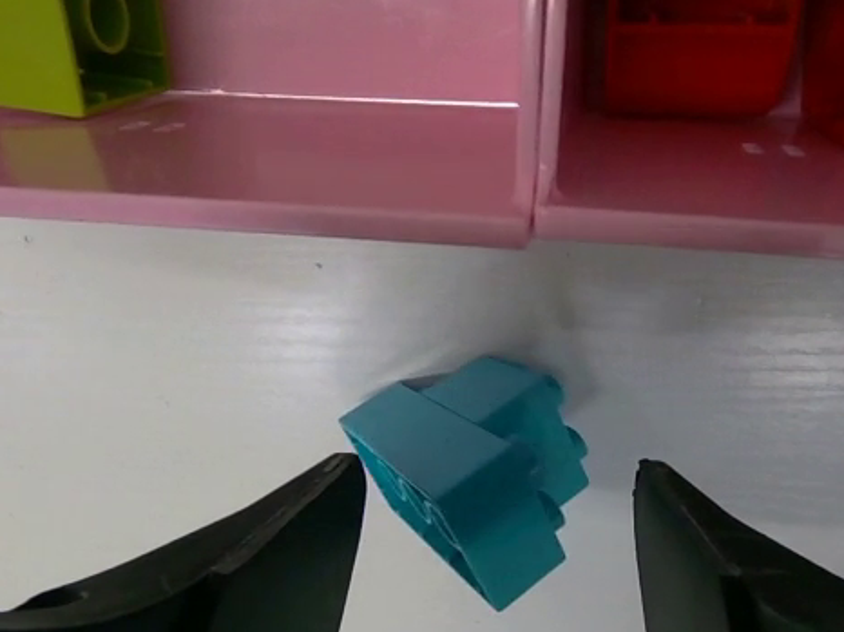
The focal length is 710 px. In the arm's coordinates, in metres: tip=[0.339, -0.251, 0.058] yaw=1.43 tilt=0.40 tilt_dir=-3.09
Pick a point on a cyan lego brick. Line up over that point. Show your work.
Cyan lego brick: pixel (471, 455)
Spot straight below the gripper: (489, 473)
Offset right in the image ≈ -0.002 m
Offset up in the image ≈ 0.008 m
Image right, in the arm's axes = (cos(yaw), sin(yaw)) = (cos(1.43), sin(1.43)) = (0.140, 0.990)
Image up, in the arm's axes = (-sin(yaw), cos(yaw)) = (-0.990, 0.140)
Move = offset right * image right + offset up * image up = -0.002 * (0.140, 0.990) + 0.008 * (-0.990, 0.140) = (-0.008, -0.001) m
New position = tip + move = (0.339, -0.251) + (-0.008, -0.001) = (0.331, -0.252) m
Distance to move = sqrt((-0.008)^2 + (-0.001)^2) = 0.008 m
Lined up before moving (within 0.02 m)? 0.008 < 0.02, so yes
